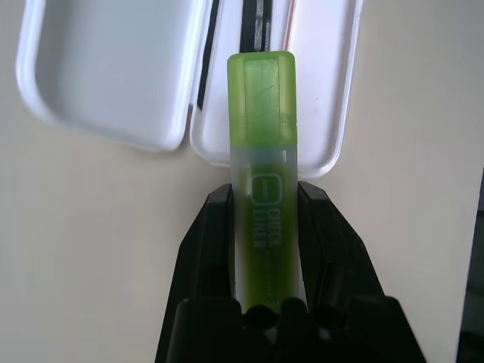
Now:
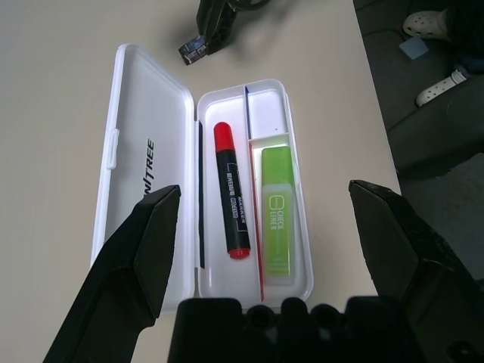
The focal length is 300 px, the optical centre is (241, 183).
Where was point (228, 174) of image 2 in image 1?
out of view
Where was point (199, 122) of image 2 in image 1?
out of view
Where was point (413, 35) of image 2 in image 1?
out of view
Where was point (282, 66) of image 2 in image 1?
out of view
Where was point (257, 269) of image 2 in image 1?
hidden
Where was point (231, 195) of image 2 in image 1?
[258, 14]
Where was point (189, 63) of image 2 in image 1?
out of view
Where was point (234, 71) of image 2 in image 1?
out of view
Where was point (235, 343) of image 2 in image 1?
on the gripper
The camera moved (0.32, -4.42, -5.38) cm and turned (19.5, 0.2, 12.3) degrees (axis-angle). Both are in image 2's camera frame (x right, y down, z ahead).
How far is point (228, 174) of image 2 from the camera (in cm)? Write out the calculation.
In image 1: out of view, so can't triangulate
Depth by eye ≈ 25.2 cm
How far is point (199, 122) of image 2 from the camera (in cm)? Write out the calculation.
In image 1: out of view, so can't triangulate
Depth by eye ≈ 28.2 cm
